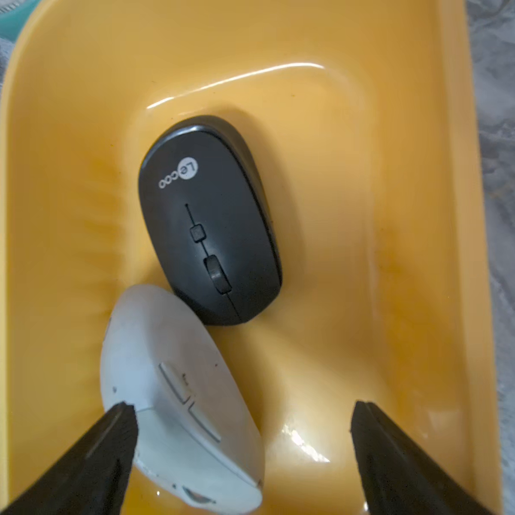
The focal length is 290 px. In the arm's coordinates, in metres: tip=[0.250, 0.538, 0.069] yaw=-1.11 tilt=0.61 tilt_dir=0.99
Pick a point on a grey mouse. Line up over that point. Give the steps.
Grey mouse: pixel (176, 401)
Where the gripper would land: (283, 367)
Offset right in the picture ≈ -0.031 m
Offset up in the picture ≈ -0.001 m
Picture right, in the arm's axes = (cos(yaw), sin(yaw)) = (cos(-1.11), sin(-1.11)) = (0.445, -0.896)
Picture up, in the arm's axes = (-sin(yaw), cos(yaw)) = (0.896, 0.445)
Move = offset right · picture right + offset up · picture up = -0.031 · (0.445, -0.896) + (-0.001) · (0.896, 0.445) = (-0.015, 0.027) m
Target = tip + move = (0.250, 0.538) + (-0.015, 0.027) = (0.235, 0.565) m
Length of the move = √((-0.015)² + 0.027²) = 0.031 m
Lined up before moving (within 0.02 m)? 0.031 ≥ 0.02, so no
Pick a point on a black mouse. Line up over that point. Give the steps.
Black mouse: pixel (207, 218)
Where the gripper would land: (283, 367)
Offset right in the picture ≈ -0.030 m
Offset up in the picture ≈ 0.068 m
Picture right, in the arm's axes = (cos(yaw), sin(yaw)) = (cos(-1.11), sin(-1.11)) = (0.445, -0.896)
Picture up, in the arm's axes = (-sin(yaw), cos(yaw)) = (0.896, 0.445)
Move = offset right · picture right + offset up · picture up = -0.030 · (0.445, -0.896) + 0.068 · (0.896, 0.445) = (0.048, 0.057) m
Target = tip + move = (0.250, 0.538) + (0.048, 0.057) = (0.298, 0.595) m
Length of the move = √(0.048² + 0.057²) = 0.075 m
Lined up before moving (within 0.02 m)? 0.075 ≥ 0.02, so no
